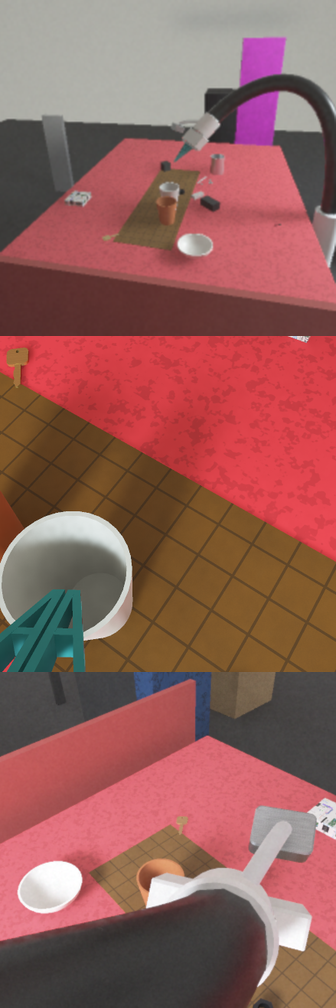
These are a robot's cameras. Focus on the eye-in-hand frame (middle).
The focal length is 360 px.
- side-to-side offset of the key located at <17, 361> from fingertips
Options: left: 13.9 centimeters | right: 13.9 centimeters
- left: 13.9 centimeters
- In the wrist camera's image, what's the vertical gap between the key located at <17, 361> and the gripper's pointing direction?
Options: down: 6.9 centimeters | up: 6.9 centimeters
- up: 6.9 centimeters
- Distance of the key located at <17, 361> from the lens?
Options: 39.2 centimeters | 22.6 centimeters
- 39.2 centimeters
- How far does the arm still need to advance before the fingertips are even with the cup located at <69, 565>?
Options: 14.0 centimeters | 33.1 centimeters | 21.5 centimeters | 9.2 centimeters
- 14.0 centimeters
